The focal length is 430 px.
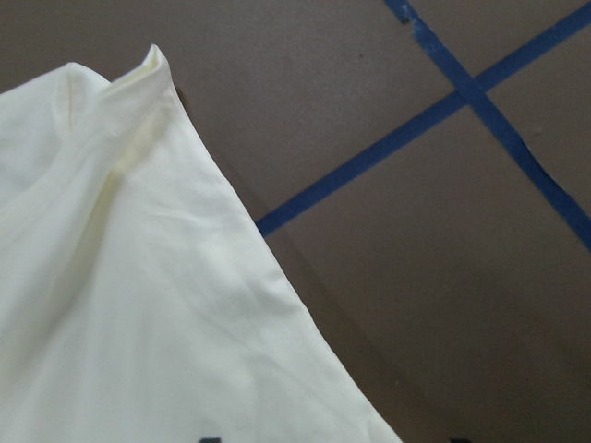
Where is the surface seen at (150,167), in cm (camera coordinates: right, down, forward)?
(-8.3, -3.0, 24.1)

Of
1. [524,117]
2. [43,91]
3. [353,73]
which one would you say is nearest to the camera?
[524,117]

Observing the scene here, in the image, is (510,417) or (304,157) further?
(304,157)

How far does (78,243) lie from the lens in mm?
231

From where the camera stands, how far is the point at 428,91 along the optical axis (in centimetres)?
22.6

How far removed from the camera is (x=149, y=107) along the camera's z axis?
246 mm

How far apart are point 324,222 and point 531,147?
0.110 m

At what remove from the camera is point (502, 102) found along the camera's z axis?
0.219 metres

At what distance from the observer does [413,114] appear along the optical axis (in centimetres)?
22.6

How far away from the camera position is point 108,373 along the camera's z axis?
22.0cm

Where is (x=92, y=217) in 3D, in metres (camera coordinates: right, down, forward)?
(-0.112, -0.002, 0.235)

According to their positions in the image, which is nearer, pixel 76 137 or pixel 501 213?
pixel 501 213

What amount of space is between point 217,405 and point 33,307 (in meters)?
0.112

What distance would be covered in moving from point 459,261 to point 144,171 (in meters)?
0.175

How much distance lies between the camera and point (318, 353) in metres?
0.210

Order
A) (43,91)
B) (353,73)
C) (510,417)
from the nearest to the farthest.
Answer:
(510,417) → (353,73) → (43,91)

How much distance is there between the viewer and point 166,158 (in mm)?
241

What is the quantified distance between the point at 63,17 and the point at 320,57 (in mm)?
177

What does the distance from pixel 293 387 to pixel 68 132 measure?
0.627ft

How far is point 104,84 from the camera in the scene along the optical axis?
0.255 metres

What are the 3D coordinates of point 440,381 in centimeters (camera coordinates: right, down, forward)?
(6.8, 7.6, 20.1)

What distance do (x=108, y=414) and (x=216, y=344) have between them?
6.5 cm
